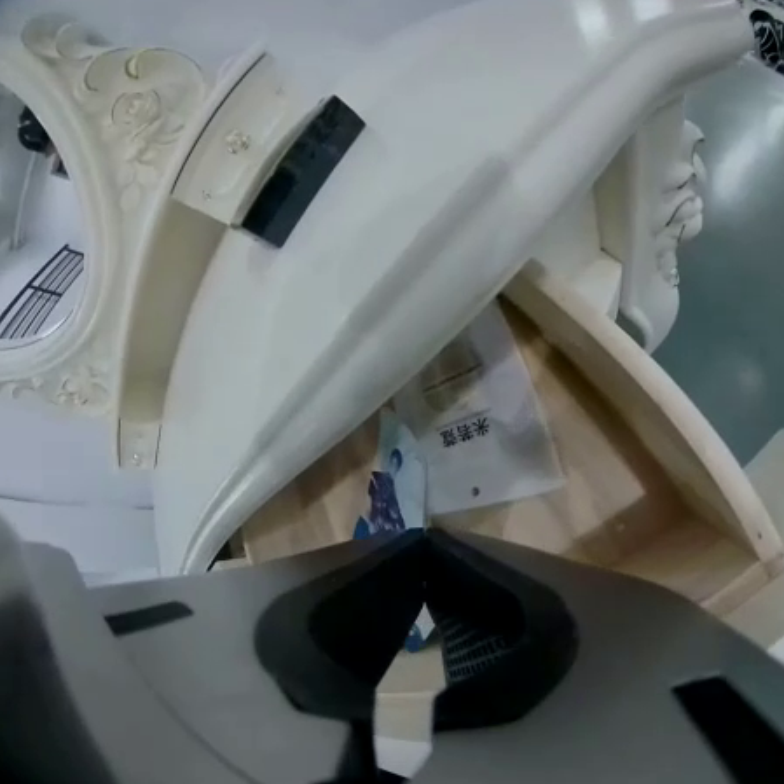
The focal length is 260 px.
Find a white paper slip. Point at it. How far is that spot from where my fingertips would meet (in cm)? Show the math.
Where the fingertips would meet: at (414, 521), depth ~ 10.7 cm
White paper slip: at (474, 412), depth ~ 18.3 cm
Ahead = object depth - fingertip depth = 18.3 - 10.7 = 7.6 cm
Right of the fingertips ~ 3.7 cm
Down from the fingertips ~ -4.2 cm
Distance = sqrt(ahead**2 + right**2 + down**2) = sqrt(7.6**2 + 3.7**2 + (-4.2)**2) = 9.4 cm
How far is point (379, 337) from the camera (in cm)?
5.6
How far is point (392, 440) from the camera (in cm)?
21.7
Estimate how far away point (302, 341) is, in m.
0.066
